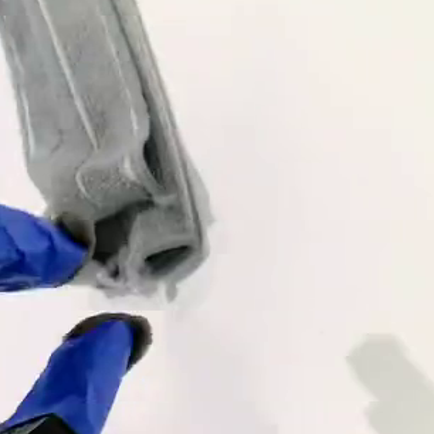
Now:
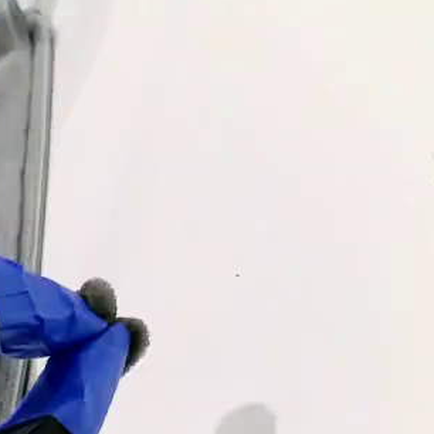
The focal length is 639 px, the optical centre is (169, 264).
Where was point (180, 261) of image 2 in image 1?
[419, 6]
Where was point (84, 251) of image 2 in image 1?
[251, 31]
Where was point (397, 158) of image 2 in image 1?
out of view
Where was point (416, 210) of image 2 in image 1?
out of view
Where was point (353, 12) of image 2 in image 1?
out of view
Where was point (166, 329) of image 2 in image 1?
[420, 82]
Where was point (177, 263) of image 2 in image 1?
[415, 8]
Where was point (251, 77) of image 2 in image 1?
out of view
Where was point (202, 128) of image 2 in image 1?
out of view
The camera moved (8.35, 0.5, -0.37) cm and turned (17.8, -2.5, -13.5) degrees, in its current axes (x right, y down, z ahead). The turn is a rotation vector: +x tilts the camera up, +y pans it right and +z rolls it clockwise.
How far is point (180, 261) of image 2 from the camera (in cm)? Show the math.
Same point in image 1: (419, 6)
Lens distortion: small
Without the rotation = (419, 6) rotated by (-17.8, 2.5, 13.5) degrees = (465, 277)
Parallax in x = 465 − 180 = 285 px
Pixels from centre = 465 − 169 = 296 px
Depth = (focal length × move right − pixels from centre × move ahead) ÷ parallax = (639 × 8.35 − 296 × (-0.37)) ÷ 285 = (5335.65 − (-109.52)) ÷ 285 = 5445.17 ÷ 285 = 19.1 cm
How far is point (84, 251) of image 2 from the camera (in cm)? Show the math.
Same point in image 1: (251, 31)
Lens distortion: small
Without the rotation = (251, 31) rotated by (-17.8, 2.5, 13.5) degrees = (301, 263)
Parallax in x = 301 − 84 = 217 px
Pixels from centre = 301 − 169 = 132 px
Depth = (focal length × move right − pixels from centre × move ahead) ÷ parallax = (639 × 8.35 − 132 × (-0.37)) ÷ 217 = (5335.65 − (-48.84)) ÷ 217 = 5384.49 ÷ 217 = 24.8 cm
